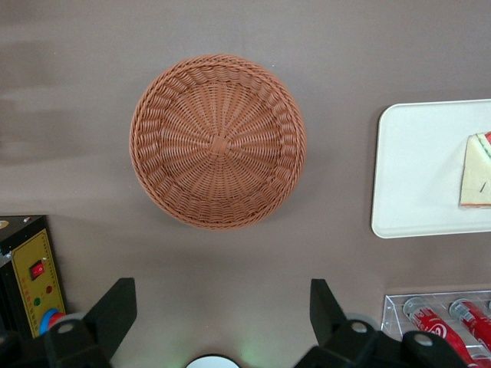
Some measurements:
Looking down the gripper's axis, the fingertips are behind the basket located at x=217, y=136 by 38.7 centimeters.
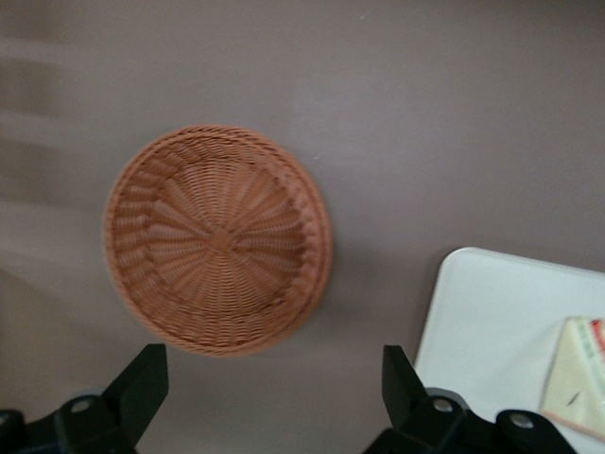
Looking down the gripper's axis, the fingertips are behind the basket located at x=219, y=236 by 33.5 centimeters.
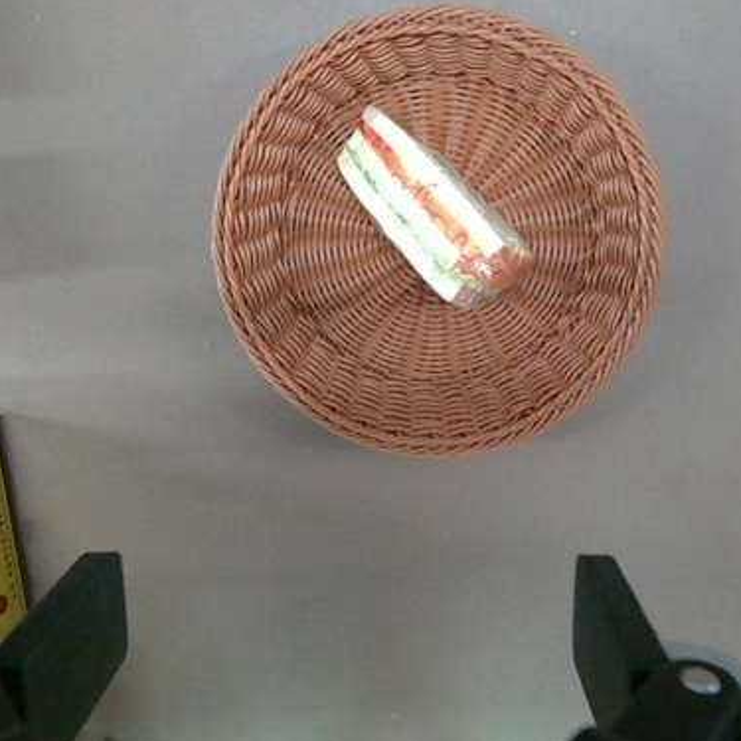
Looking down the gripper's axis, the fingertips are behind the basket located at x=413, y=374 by 39.5 centimeters.
